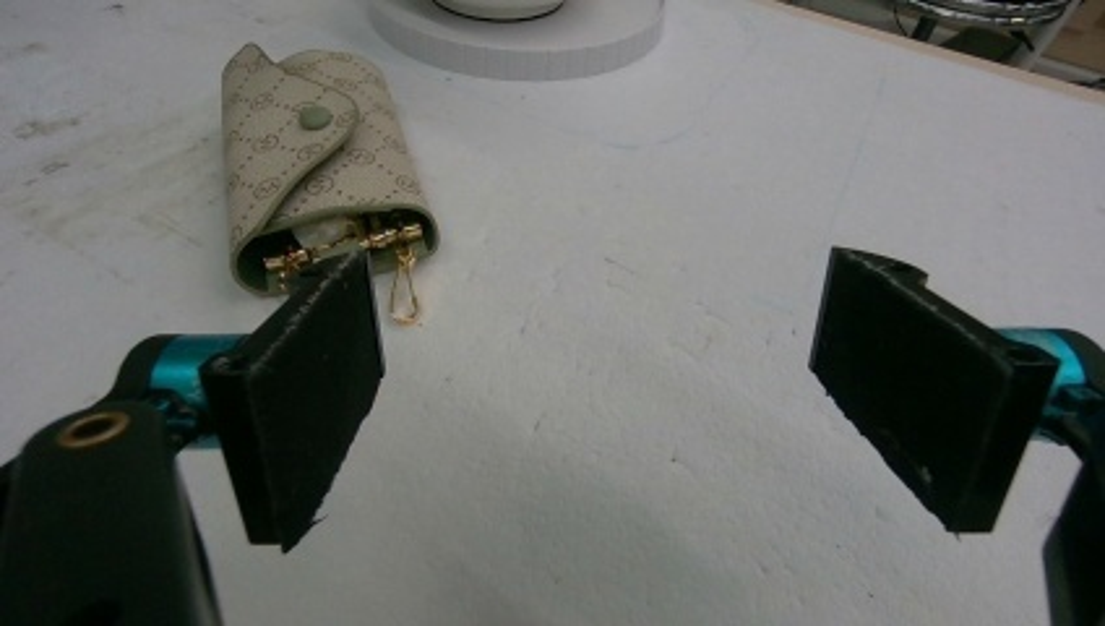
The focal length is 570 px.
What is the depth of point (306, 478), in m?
0.078
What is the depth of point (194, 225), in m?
0.193
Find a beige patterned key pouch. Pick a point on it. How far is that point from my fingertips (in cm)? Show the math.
Where the fingertips would meet: at (596, 345), depth ≈ 11.2 cm
Beige patterned key pouch: at (324, 191), depth ≈ 17.0 cm
Ahead = object depth − fingertip depth = 17.0 − 11.2 = 5.8 cm
Right of the fingertips ≈ -7.7 cm
Down from the fingertips ≈ -4.3 cm
Total distance = √(ahead² + right² + down²) = √(5.8² + (-7.7)² + (-4.3)²) = 10.6 cm
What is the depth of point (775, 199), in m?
0.226
